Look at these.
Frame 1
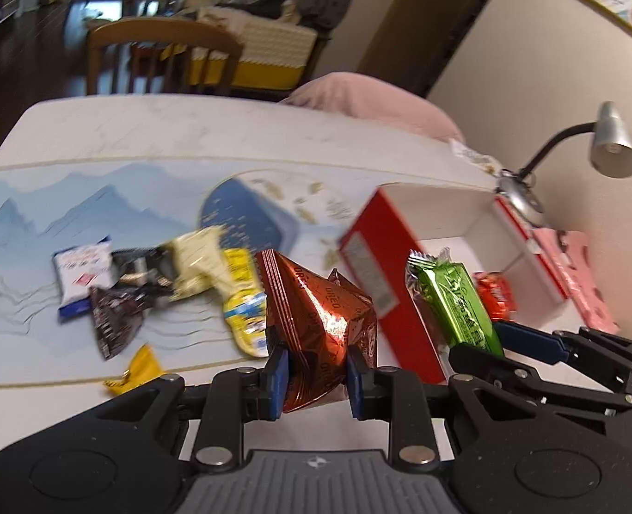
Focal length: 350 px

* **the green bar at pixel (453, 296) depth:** 204 mm
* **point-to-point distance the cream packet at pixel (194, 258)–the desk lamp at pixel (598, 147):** 786 mm
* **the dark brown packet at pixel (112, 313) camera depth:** 242 mm
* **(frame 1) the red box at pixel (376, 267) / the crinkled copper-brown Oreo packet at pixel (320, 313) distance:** 246 mm
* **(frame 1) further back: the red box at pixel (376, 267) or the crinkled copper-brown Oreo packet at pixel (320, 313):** The red box
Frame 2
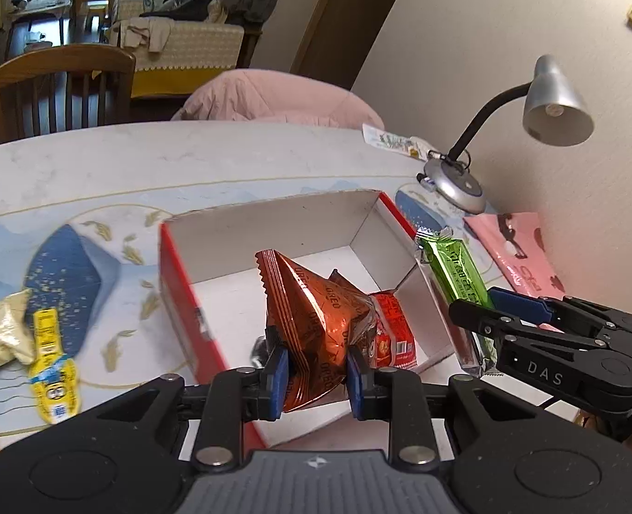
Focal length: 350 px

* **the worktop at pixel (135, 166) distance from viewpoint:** 464 mm
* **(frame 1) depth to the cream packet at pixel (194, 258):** 299 mm
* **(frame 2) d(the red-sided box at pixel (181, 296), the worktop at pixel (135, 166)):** 306 mm
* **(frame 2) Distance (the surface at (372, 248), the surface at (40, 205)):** 469 mm
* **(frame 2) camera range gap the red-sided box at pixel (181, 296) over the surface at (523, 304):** 42 mm
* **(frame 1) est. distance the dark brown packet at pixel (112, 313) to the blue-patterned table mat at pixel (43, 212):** 186 mm
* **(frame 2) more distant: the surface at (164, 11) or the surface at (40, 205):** The surface at (164, 11)
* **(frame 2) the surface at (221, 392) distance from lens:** 87 mm
